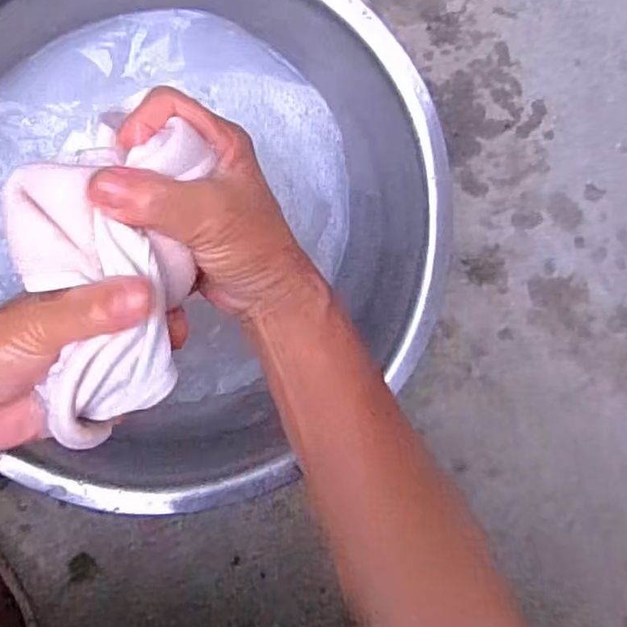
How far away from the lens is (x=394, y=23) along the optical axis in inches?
20.96

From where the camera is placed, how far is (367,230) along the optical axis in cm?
47.7

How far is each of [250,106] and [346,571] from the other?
31.4 cm

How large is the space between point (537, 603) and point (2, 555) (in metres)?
0.41

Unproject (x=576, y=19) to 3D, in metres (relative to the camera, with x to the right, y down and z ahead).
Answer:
(0.232, -0.267, 0.573)

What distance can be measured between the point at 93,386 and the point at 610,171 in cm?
49.8

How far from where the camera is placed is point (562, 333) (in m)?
0.57

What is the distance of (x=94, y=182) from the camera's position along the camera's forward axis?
247 millimetres

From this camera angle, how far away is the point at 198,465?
0.46 meters

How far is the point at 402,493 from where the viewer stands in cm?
32.1

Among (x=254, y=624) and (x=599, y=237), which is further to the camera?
(x=599, y=237)

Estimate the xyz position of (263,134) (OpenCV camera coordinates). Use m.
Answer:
(-0.040, -0.138, 0.471)

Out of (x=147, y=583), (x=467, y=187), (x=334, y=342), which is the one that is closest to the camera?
(x=334, y=342)

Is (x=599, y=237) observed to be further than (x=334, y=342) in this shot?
Yes

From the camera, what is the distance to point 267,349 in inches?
12.49

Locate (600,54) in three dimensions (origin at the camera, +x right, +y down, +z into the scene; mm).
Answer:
(254, -236, 580)

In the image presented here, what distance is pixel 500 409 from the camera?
562 mm

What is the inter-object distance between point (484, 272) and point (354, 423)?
282 mm

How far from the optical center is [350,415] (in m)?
0.32

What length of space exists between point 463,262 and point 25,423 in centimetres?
38.2

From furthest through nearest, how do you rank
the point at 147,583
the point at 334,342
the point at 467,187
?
1. the point at 467,187
2. the point at 147,583
3. the point at 334,342

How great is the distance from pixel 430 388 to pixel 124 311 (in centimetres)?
35.6
